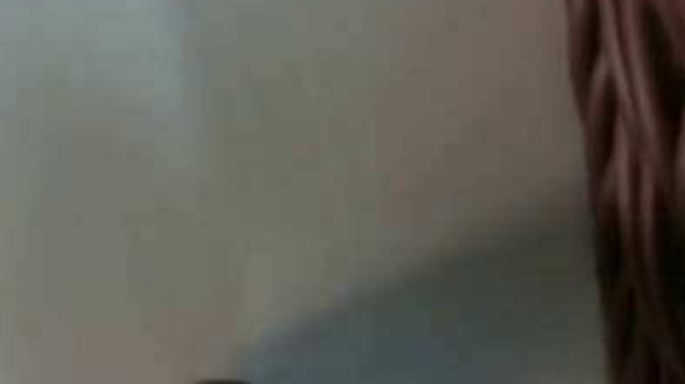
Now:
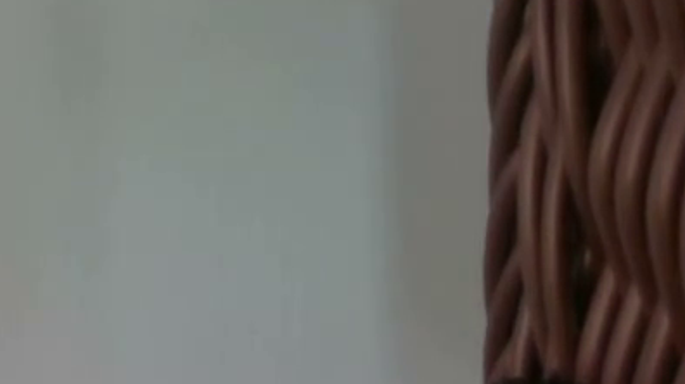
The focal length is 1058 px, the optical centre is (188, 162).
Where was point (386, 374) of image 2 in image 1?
out of view
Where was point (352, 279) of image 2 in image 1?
out of view
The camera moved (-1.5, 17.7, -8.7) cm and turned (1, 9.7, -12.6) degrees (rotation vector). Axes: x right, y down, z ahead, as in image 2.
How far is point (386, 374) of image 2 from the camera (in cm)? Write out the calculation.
In image 1: out of view, so can't triangulate
Depth: about 27.6 cm
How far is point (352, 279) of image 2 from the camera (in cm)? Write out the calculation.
In image 1: out of view, so can't triangulate
Depth: about 26.3 cm
